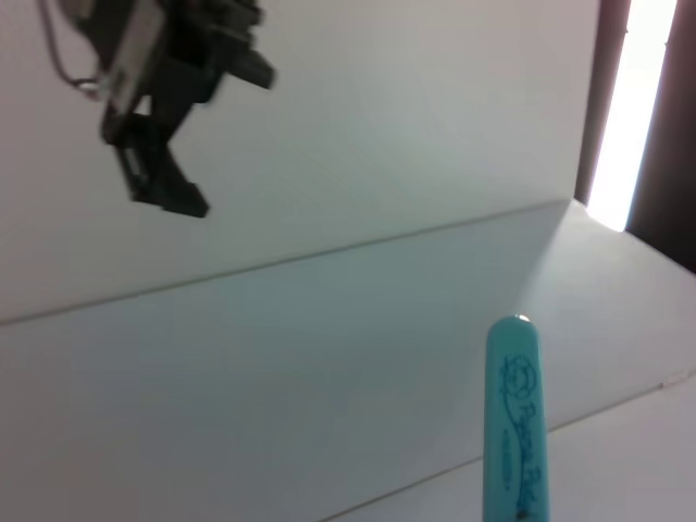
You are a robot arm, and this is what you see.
distance from camera to pixel [601, 406] in mm? Leave out the unit. Answer: 695
Tell me how far into the scene pixel [579, 90] sits, measured from the camera. (in mm) Leave out the unit. Answer: 1047
Compute the depth of pixel [653, 25] in camera coordinates. (in mm) Leave out the unit. Answer: 1536
